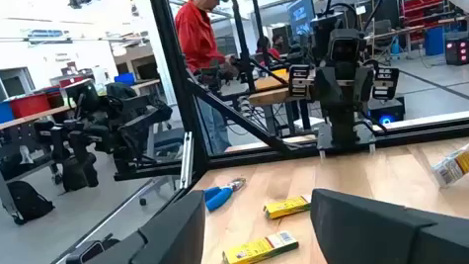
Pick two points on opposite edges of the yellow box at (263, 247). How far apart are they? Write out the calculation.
True size: about 9.7 cm
Endpoints: (225, 261), (293, 238)
Size in pixels = sqrt((293 - 225)^2 + (261 - 238)^2) = 72 px
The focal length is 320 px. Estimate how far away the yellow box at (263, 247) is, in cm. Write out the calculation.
Distance = focal length * true size / size in pixels = 320 * 9.7 / 72 = 43.1 cm
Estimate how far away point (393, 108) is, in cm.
250.6
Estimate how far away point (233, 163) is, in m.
0.816
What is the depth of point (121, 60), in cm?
513.3
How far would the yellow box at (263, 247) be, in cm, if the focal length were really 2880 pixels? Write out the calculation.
Distance = focal length * true size / size in pixels = 2880 * 9.7 / 72 = 388.0 cm
